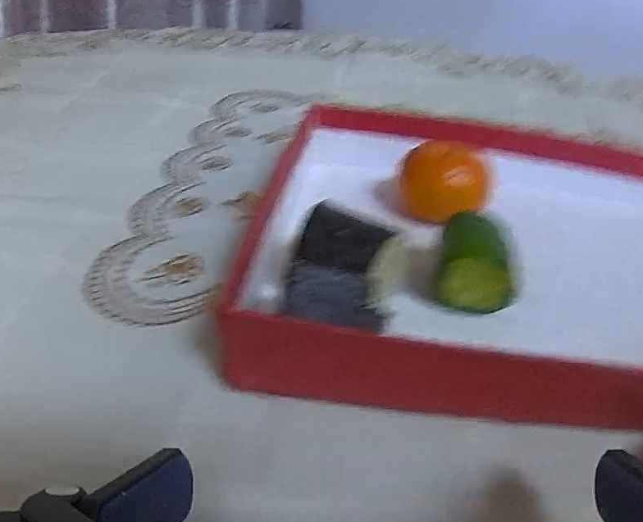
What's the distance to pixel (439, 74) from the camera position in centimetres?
52.8 cm
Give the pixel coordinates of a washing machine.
Not visible
